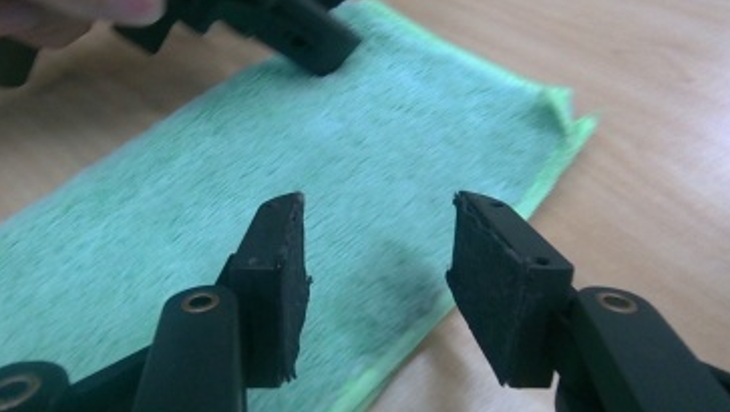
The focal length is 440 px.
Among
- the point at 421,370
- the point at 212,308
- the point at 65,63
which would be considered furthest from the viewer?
the point at 65,63

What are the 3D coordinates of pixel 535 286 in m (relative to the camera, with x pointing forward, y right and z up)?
(0.071, 0.027, -0.013)

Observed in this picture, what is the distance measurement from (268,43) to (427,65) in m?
0.065

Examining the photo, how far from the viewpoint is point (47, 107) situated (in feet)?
0.617

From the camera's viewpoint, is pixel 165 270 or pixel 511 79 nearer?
pixel 165 270

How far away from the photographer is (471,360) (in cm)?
12.4

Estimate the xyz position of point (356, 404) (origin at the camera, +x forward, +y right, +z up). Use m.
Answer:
(0.117, -0.002, -0.053)

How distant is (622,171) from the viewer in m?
0.161

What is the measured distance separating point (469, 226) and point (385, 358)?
52mm

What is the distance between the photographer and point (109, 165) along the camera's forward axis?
16.0cm

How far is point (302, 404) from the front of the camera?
0.377 feet

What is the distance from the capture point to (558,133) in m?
0.164

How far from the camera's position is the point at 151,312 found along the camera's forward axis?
11.3 centimetres

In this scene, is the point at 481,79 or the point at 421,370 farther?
the point at 481,79

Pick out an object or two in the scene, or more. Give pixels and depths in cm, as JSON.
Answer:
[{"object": "towel", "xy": [320, 143], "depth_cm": 16.3}]

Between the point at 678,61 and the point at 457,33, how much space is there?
3.75 inches

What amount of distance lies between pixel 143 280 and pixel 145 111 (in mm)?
88

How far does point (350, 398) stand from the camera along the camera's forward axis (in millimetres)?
117
